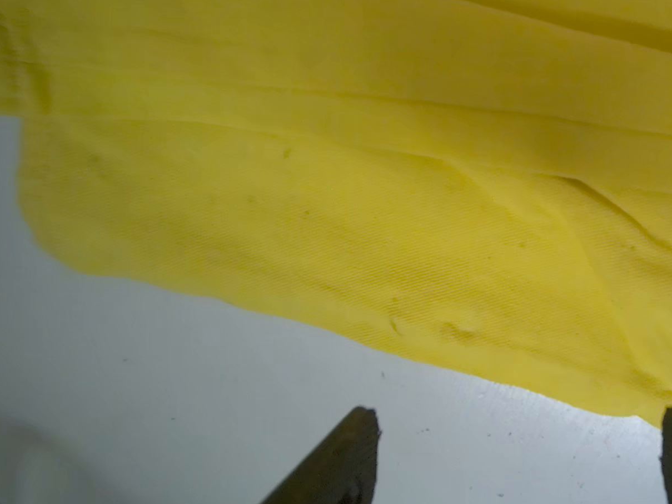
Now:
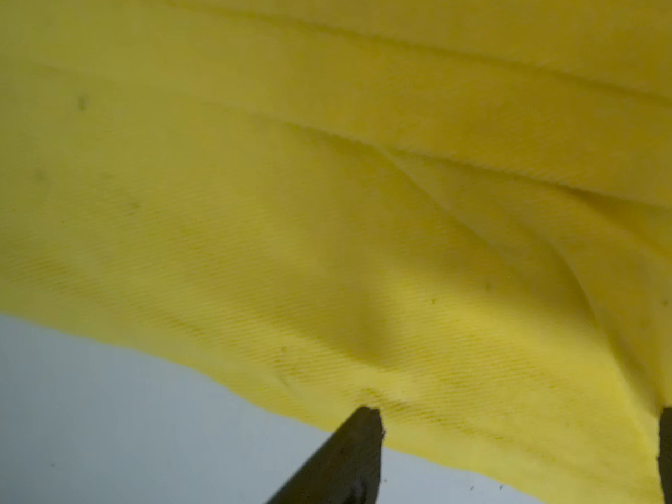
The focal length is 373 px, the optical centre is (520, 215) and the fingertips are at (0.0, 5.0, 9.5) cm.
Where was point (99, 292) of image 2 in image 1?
[278, 271]
